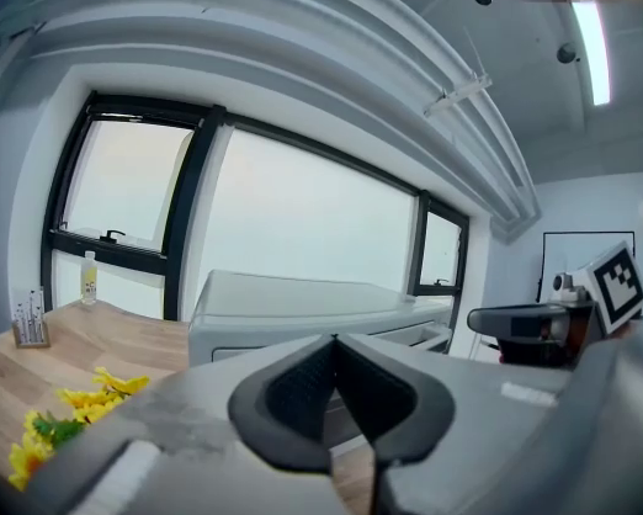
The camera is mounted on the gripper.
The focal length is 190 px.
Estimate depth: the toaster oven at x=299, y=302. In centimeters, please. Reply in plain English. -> Seen from the camera, the toaster oven at x=299, y=302 lies at a depth of 24 cm.
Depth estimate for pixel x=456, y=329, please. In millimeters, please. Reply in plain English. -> In this image, the depth of pixel x=456, y=329 is roughly 1792 mm.
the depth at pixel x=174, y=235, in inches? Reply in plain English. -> In this image, the depth of pixel x=174, y=235 is roughly 30 in.
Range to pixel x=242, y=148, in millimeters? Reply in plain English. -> Pixel x=242, y=148 sits 919 mm from the camera.
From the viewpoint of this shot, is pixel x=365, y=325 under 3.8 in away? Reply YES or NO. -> NO
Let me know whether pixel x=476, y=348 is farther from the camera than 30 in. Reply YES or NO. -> YES
